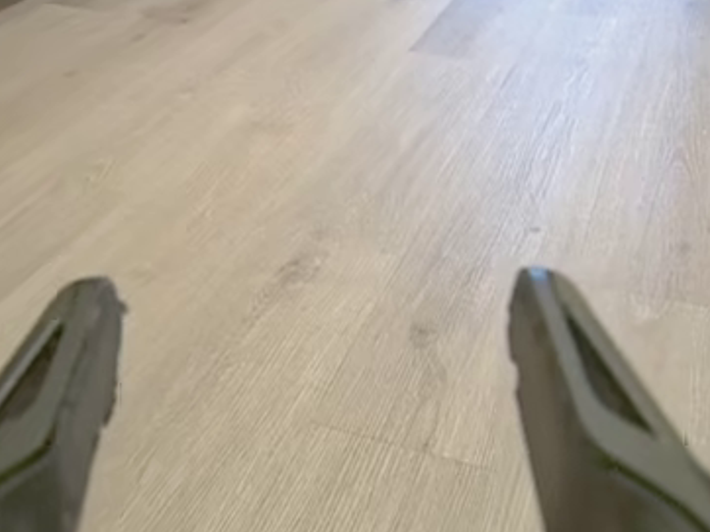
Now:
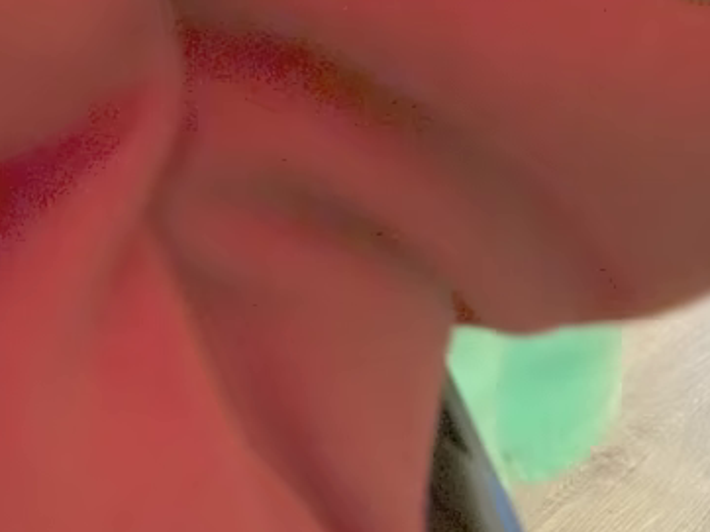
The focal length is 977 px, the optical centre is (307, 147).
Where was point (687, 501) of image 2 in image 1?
[370, 281]
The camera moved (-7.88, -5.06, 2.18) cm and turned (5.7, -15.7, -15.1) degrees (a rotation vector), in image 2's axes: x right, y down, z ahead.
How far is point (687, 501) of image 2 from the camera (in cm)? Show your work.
In image 1: (370, 281)
Lens distortion: small
With the camera's turn undone = (370, 281) rotated by (-5.7, 15.7, 15.1) degrees = (597, 441)
Parallax in x = 597 - 687 = -90 px
Pixels from centre = 597 - 307 = 290 px
Depth = (focal length × move right - pixels from centre × move ahead) / parallax = (977 × (-7.88) - 290 × 2.18) / (-90) = (-7698.76 - 632.2) / (-90) = -8330.96 / (-90) = 92.6 cm
